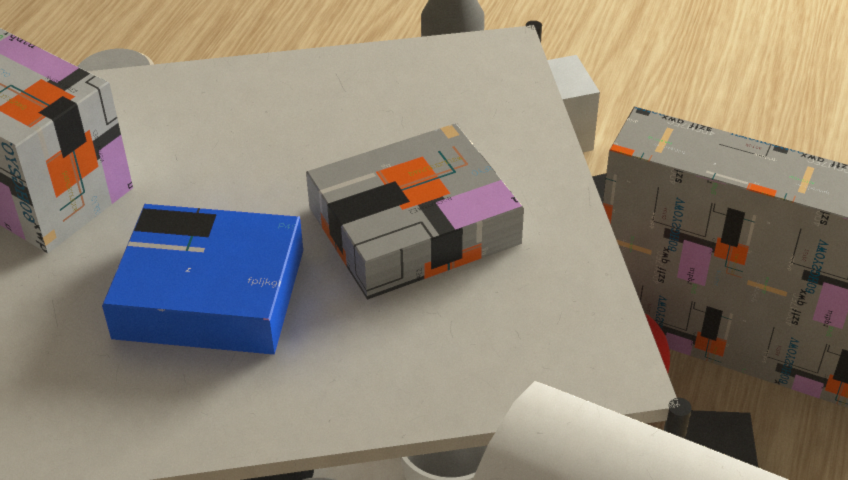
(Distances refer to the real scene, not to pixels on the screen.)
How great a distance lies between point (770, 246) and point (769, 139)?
1.080 ft

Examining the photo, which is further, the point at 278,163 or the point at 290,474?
the point at 290,474

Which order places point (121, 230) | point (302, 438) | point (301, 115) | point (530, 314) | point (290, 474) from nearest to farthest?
point (302, 438) < point (530, 314) < point (121, 230) < point (301, 115) < point (290, 474)

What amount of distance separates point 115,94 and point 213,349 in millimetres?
217

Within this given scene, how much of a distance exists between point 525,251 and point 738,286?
1.132ft

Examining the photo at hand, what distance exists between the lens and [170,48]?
1343 millimetres

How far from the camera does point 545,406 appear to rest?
1.297ft

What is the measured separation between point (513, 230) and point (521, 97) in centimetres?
12.8

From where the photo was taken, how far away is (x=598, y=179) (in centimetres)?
113.9

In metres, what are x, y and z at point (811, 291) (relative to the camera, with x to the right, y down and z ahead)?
(0.282, 0.038, 0.937)

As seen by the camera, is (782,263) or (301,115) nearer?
(301,115)

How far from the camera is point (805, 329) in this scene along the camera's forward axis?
964 mm

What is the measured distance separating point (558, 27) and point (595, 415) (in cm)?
101.0

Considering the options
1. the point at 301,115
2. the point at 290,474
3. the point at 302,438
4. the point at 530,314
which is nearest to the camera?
the point at 302,438

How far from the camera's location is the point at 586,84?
1180 millimetres

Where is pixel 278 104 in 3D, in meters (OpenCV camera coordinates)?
(-0.086, -0.080, 0.764)

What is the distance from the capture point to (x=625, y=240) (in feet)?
3.233

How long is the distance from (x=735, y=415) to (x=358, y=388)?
43.9 centimetres

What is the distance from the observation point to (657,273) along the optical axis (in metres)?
0.993

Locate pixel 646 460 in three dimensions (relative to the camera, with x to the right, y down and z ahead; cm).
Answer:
(6.5, 6.5, 37.8)

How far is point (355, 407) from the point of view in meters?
0.602

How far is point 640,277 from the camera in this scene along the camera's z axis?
3.295 ft
